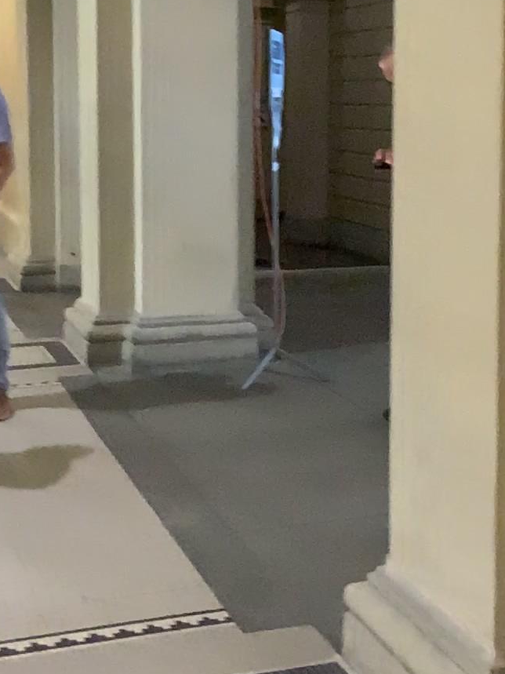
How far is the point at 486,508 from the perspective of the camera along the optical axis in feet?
9.22

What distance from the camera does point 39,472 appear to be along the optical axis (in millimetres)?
4878

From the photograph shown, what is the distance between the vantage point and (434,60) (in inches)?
111

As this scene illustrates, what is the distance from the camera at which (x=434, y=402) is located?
9.64ft

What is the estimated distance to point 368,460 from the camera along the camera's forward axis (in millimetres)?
5013

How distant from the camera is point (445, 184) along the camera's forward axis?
9.32ft

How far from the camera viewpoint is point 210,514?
449cm

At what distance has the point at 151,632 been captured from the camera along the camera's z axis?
11.7 feet
